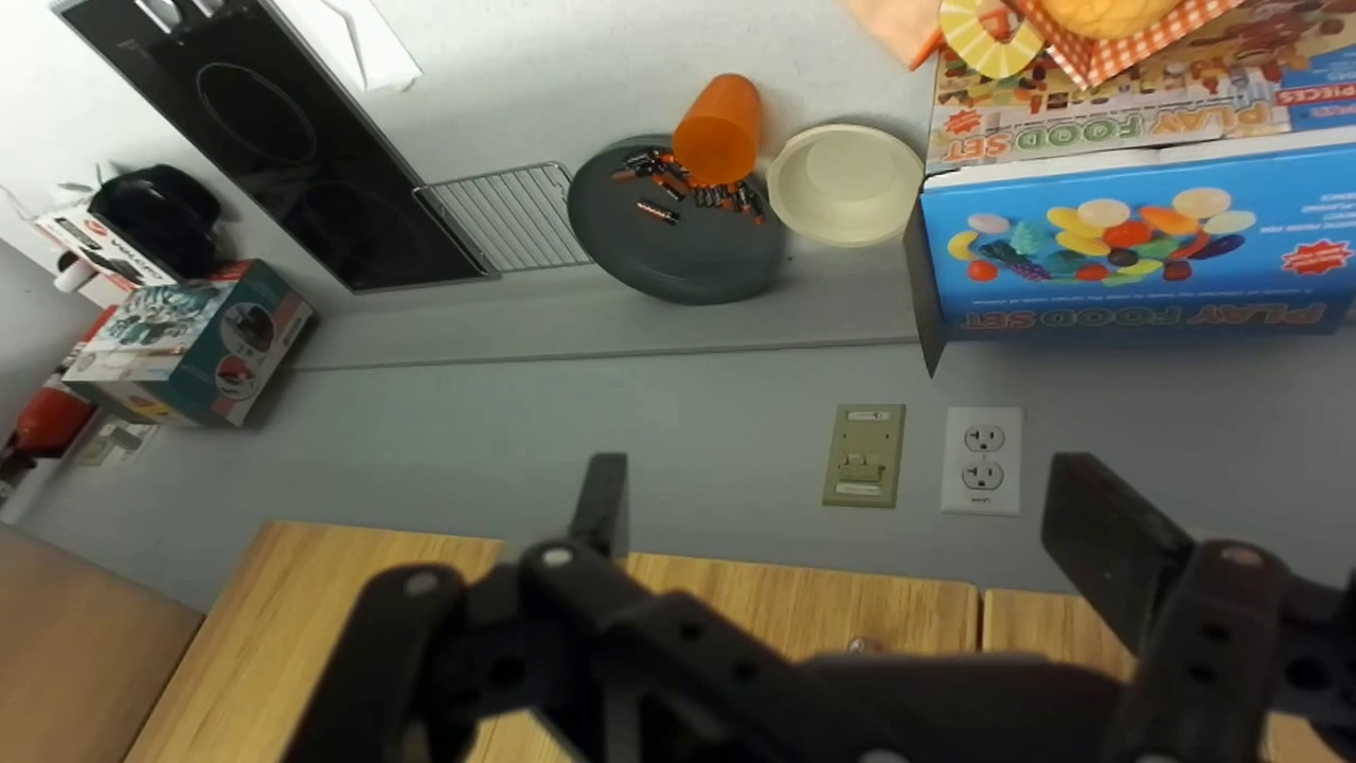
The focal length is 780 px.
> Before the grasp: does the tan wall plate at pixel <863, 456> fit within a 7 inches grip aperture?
yes
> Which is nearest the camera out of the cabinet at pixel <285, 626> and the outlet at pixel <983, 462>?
Closer: the cabinet
